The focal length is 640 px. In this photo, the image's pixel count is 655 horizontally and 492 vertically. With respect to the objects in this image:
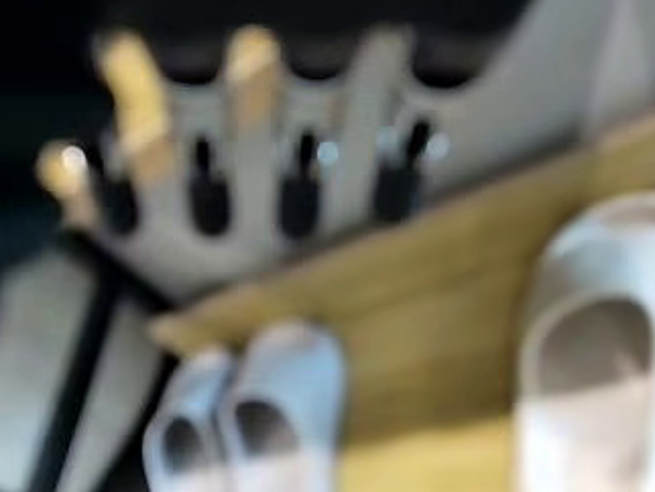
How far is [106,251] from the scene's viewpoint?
73.3cm

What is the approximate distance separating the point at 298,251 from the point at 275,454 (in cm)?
22.5

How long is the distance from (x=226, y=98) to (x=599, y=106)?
43.8 cm

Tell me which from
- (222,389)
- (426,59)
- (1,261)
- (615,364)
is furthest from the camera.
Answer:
(222,389)

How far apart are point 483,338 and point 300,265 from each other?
0.207m

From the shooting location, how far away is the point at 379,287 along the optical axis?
25.77 inches

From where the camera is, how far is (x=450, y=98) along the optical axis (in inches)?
4.96

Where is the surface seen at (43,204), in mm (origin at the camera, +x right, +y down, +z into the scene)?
(-33, -5, 73)

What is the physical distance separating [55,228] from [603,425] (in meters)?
0.418

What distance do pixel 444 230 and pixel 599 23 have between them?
19.5 centimetres

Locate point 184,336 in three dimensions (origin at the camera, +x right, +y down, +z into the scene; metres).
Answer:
(-0.179, 0.113, 0.784)

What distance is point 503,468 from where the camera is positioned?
484 millimetres

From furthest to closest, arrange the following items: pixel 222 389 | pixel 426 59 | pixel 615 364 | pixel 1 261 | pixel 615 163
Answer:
pixel 222 389 → pixel 615 163 → pixel 615 364 → pixel 426 59 → pixel 1 261

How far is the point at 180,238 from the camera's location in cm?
72.5

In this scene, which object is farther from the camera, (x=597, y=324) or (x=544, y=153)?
(x=544, y=153)

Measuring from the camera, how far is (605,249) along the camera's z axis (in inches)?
17.94

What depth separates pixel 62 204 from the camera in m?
0.077

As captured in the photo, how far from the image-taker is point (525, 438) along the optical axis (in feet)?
1.414

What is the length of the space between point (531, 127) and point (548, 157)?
0.033 m

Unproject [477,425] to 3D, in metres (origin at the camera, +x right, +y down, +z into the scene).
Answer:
(0.122, 0.148, 0.523)

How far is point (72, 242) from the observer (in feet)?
2.305

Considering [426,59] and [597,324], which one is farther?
[597,324]
